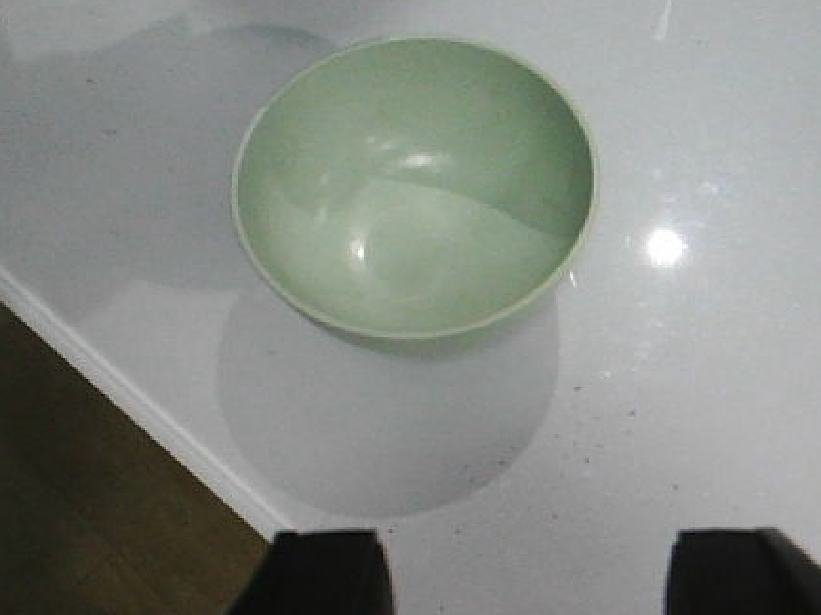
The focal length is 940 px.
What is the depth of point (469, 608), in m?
0.336
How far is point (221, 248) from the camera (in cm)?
39.8
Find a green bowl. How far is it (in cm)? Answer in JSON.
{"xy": [412, 179], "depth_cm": 40.5}
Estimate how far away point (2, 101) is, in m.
0.431
